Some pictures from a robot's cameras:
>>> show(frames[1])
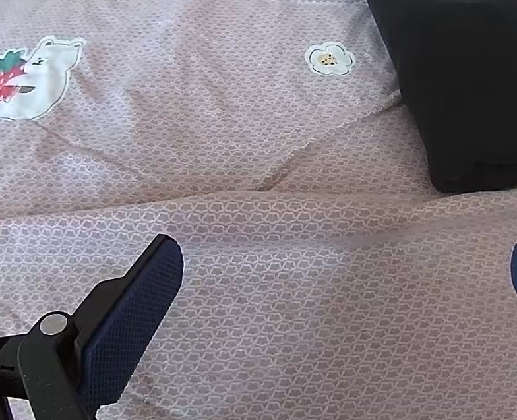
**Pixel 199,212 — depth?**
16.8cm

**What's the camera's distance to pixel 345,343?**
15.1cm

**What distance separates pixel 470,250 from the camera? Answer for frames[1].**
16.5cm

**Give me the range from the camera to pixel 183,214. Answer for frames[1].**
16.7cm

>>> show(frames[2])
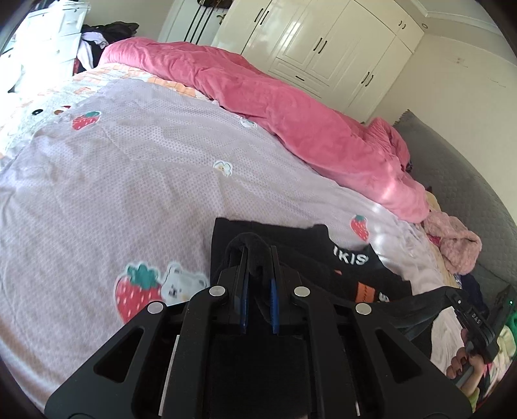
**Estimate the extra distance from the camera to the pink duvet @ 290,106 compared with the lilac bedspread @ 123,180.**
27.9cm

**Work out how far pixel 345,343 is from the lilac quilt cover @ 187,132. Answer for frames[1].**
13.4cm

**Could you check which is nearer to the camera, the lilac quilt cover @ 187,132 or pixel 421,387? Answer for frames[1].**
pixel 421,387

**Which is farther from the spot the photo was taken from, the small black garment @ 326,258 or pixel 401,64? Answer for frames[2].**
pixel 401,64

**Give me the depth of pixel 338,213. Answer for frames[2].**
39.0cm

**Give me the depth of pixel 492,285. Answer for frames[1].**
15.6cm

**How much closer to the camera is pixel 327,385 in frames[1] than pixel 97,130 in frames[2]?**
8.3cm

